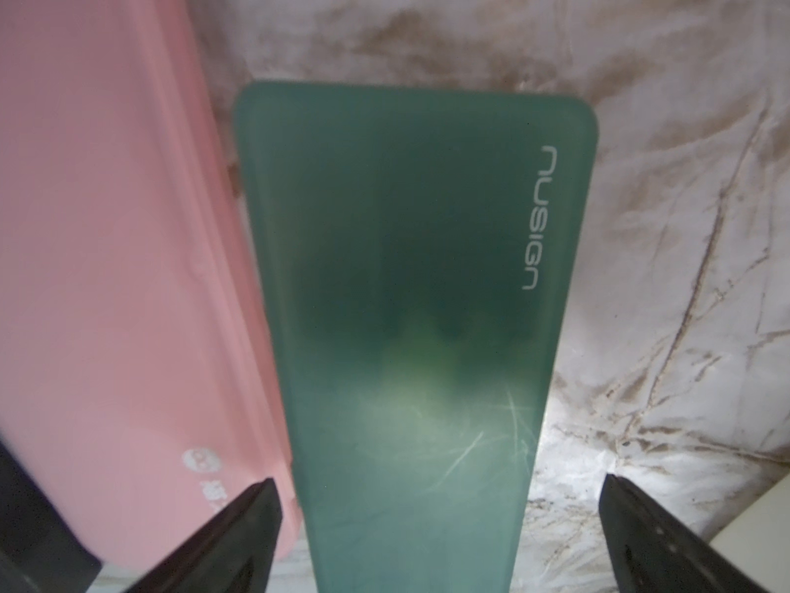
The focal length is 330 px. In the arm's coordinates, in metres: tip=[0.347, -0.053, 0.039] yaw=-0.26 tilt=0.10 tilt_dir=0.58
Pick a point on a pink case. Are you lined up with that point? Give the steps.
Pink case: pixel (100, 257)
Going straight down, the gripper lands at: (439, 490)
Offset right in the picture ≈ -0.076 m
Offset up in the picture ≈ 0.065 m
Picture right, in the arm's axes = (cos(yaw), sin(yaw)) = (cos(-0.26), sin(-0.26)) = (0.966, -0.257)
Picture up, in the arm's axes = (-sin(yaw), cos(yaw)) = (0.257, 0.966)
Move = offset right × picture right + offset up × picture up = -0.076 × (0.966, -0.257) + 0.065 × (0.257, 0.966) = (-0.057, 0.082) m
New position = tip + move = (0.347, -0.053) + (-0.057, 0.082) = (0.290, 0.029) m
Distance to move = √((-0.057)² + 0.082²) = 0.100 m
Lined up (within 0.02 m)? 0.100 ≥ 0.02, so no
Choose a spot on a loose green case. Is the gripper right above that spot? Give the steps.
Loose green case: pixel (412, 257)
Going straight down, the gripper lands at: (439, 490)
Offset right in the picture ≈ -0.006 m
Offset up in the picture ≈ 0.066 m
Picture right, in the arm's axes = (cos(yaw), sin(yaw)) = (cos(-0.26), sin(-0.26)) = (0.966, -0.257)
Picture up, in the arm's axes = (-sin(yaw), cos(yaw)) = (0.257, 0.966)
Move = offset right × picture right + offset up × picture up = -0.006 × (0.966, -0.257) + 0.066 × (0.257, 0.966) = (0.011, 0.065) m
New position = tip + move = (0.347, -0.053) + (0.011, 0.065) = (0.358, 0.012) m
Distance to move = √(0.011² + 0.065²) = 0.066 m
Lined up (within 0.02 m)? 0.066 ≥ 0.02, so no
